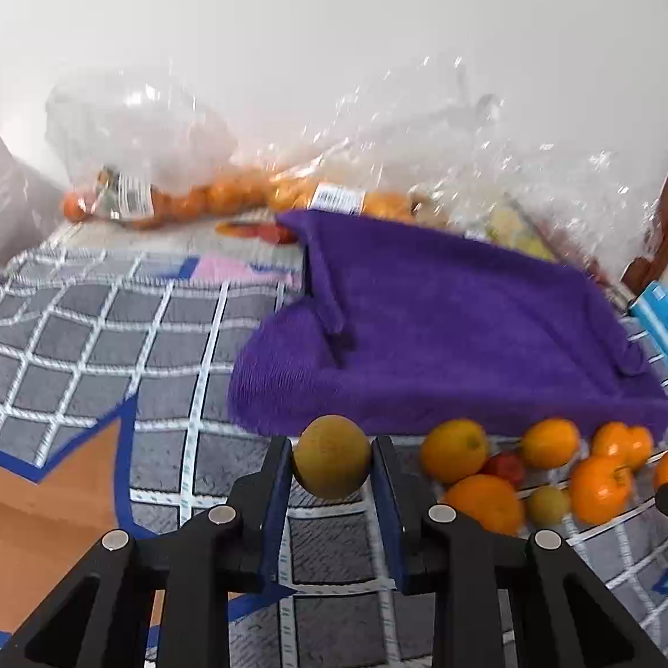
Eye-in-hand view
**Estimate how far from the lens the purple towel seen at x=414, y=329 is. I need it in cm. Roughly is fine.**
25 centimetres, roughly.

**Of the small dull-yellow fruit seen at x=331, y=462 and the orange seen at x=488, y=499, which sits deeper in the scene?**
Looks like the orange.

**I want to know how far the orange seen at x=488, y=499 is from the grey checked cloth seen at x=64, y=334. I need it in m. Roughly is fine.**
0.26 metres or so.

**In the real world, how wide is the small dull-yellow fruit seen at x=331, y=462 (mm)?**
Approximately 25 millimetres.

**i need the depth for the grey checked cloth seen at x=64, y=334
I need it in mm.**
It's 187 millimetres away.

